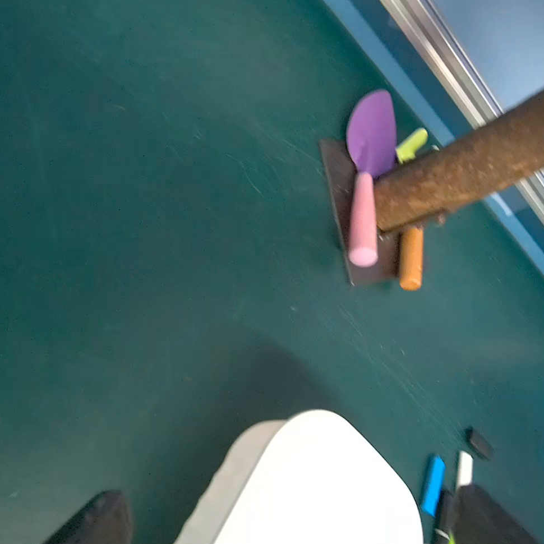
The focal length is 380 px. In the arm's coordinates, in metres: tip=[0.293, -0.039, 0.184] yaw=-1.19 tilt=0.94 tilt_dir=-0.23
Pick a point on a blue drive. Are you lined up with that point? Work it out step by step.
Blue drive: at (436, 469)
Going straight down, the gripper lands at: (122, 419)
Error right in the picture ~ 0.306 m
Error up in the picture ~ -0.067 m
Picture right, in the arm's axes = (cos(yaw), sin(yaw)) = (cos(-1.19), sin(-1.19)) = (0.372, -0.928)
Picture up, in the arm's axes = (-sin(yaw), cos(yaw)) = (0.928, 0.372)
Move = error right * picture right + error up * picture up = 0.306 * (0.372, -0.928) + (-0.067) * (0.928, 0.372) = (0.052, -0.309) m
Target = tip + move = (0.293, -0.039) + (0.052, -0.309) = (0.345, -0.348) m
Distance to move = sqrt(0.052**2 + (-0.309)**2) = 0.313 m
Lined up (within 0.02 m)? 0.313 >= 0.02, so no
